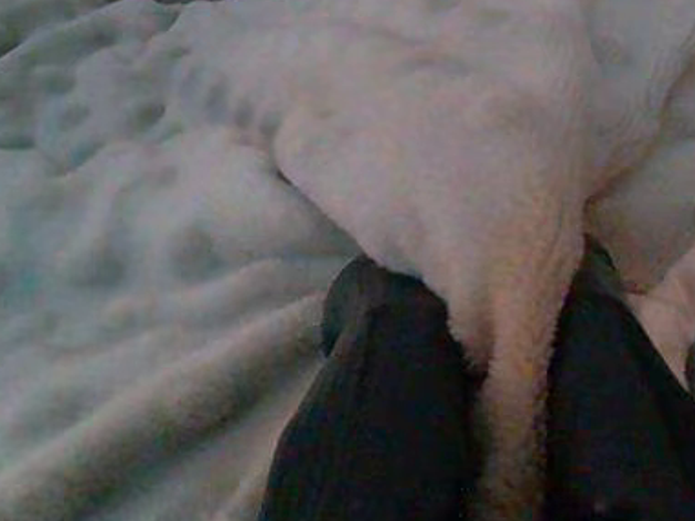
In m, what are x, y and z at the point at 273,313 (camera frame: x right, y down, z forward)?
(-0.010, 0.007, 0.104)

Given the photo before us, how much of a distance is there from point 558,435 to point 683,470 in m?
0.010

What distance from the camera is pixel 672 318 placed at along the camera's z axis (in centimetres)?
10.6

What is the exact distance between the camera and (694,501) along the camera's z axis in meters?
0.057

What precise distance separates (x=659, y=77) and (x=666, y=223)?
2.2 cm

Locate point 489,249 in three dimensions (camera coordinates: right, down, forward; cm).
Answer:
(1.4, -0.1, 7.1)

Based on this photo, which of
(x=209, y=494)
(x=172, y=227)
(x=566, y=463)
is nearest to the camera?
(x=566, y=463)

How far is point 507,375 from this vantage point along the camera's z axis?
0.068 m

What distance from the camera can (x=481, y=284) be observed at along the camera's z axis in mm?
70

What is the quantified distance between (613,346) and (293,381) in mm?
46

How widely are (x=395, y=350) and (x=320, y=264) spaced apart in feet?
0.138

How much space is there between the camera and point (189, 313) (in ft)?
0.363

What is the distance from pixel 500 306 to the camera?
6.9 cm

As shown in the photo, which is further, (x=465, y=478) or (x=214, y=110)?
(x=214, y=110)

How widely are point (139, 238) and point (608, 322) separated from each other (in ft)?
0.260

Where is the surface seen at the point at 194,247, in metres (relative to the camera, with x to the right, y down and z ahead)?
(-0.023, -0.002, 0.115)

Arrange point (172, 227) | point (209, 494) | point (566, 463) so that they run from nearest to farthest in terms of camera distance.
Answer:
point (566, 463), point (209, 494), point (172, 227)

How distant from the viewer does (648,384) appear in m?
0.062

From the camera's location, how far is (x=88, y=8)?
0.190 meters

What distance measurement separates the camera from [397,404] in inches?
2.46

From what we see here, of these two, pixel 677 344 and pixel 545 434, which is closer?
pixel 545 434

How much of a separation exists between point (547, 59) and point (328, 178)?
33 millimetres

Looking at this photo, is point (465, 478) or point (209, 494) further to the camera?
point (209, 494)
